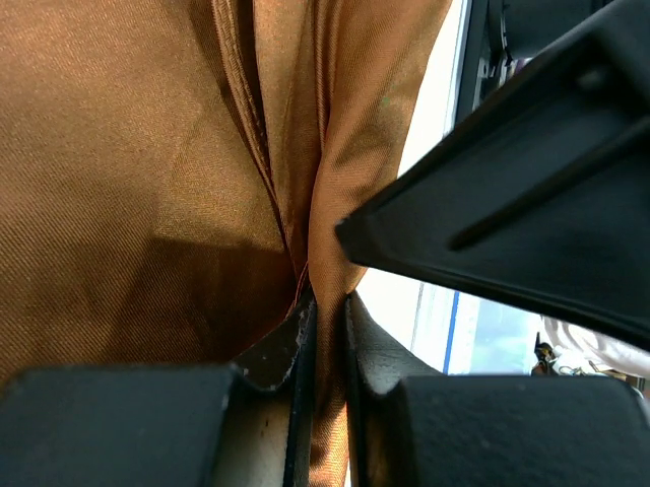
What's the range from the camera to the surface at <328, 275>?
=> 13.0 centimeters
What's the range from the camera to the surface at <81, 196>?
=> 8.3 centimeters
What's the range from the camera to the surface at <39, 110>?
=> 7.5 centimeters
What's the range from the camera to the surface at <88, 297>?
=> 8.6 centimeters
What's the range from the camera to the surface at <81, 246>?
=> 8.4 centimeters
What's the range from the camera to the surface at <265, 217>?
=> 12.8 centimeters
